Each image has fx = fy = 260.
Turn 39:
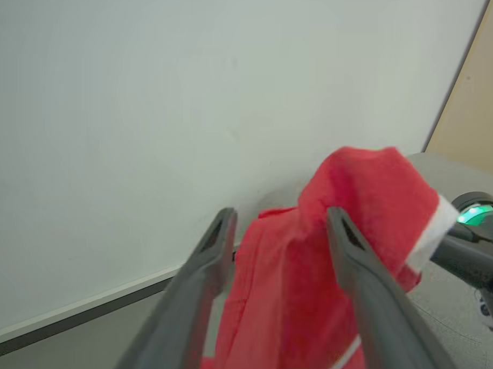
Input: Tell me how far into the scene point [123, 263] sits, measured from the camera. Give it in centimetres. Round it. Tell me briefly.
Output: 64 centimetres from the camera.
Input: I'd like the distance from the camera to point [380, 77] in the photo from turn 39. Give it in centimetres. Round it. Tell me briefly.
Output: Roughly 94 centimetres.
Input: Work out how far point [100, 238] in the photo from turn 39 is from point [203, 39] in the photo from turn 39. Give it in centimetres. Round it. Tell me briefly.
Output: approx 46 centimetres
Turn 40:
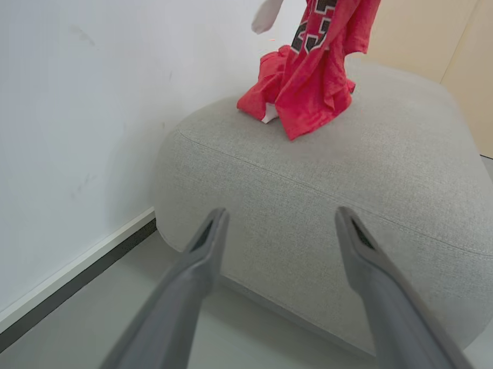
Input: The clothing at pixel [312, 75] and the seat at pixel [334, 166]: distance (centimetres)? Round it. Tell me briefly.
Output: Roughly 14 centimetres.
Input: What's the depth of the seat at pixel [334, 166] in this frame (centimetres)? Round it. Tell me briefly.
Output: Maybe 35 centimetres.
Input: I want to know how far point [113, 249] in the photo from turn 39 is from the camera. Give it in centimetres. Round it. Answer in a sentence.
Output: It's roughly 60 centimetres from the lens.
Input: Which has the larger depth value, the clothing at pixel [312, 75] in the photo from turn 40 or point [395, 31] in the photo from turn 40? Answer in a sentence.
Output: Point [395, 31] in the photo from turn 40 is further away.
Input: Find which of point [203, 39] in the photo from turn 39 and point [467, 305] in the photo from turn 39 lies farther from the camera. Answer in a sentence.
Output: Point [203, 39] in the photo from turn 39, it's more distant.
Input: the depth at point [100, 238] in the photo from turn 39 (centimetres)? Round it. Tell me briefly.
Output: Approximately 58 centimetres.
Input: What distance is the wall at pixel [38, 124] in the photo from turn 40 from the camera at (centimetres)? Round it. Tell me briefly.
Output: About 38 centimetres.
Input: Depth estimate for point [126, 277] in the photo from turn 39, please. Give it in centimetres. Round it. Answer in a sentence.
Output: The depth is 66 centimetres.
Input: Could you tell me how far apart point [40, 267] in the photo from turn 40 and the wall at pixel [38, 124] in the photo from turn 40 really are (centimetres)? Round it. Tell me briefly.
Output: Roughly 24 centimetres.
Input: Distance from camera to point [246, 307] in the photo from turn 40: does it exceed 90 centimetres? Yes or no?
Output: No
